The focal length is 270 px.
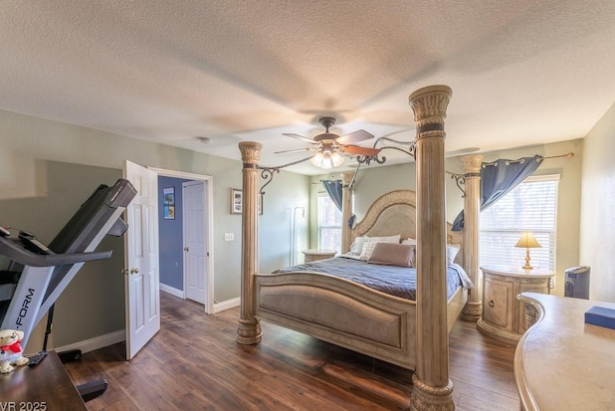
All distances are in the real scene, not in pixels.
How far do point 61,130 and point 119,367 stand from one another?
8.15 ft

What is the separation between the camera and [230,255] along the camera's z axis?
4.54m

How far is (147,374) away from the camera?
255 cm

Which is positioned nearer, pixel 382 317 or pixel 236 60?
pixel 236 60

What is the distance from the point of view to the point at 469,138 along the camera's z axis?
3412 millimetres

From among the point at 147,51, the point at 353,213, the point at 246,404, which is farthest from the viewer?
the point at 353,213

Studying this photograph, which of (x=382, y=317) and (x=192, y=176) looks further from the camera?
(x=192, y=176)

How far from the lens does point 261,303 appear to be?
124 inches

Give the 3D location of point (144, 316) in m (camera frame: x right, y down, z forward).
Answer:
(-1.86, 1.27, 3.14)

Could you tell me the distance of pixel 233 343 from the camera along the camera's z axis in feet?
10.4

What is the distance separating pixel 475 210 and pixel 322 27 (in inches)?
133

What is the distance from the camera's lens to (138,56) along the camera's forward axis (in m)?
1.73

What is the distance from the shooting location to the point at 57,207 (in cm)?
286

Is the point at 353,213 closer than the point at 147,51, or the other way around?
the point at 147,51

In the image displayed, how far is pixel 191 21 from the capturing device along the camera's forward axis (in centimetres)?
143

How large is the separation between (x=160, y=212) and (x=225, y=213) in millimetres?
2031

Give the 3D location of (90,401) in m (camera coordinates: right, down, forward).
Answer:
(-1.72, 1.55, 2.18)

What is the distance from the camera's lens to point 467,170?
3.86m

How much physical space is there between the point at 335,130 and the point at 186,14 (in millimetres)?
1962

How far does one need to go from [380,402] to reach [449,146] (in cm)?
318

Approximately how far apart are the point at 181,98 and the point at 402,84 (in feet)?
5.85

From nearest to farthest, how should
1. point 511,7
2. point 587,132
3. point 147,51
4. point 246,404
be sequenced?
point 511,7 < point 147,51 < point 246,404 < point 587,132

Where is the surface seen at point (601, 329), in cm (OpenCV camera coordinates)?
(135, 57, 125)
